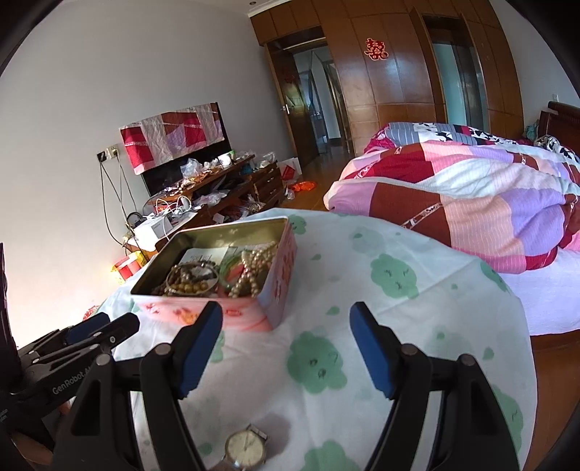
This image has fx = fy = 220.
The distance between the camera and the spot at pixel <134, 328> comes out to 14.8 cm.
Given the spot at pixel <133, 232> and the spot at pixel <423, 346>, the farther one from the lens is the spot at pixel <133, 232>.
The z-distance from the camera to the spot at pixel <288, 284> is 25.4 cm.
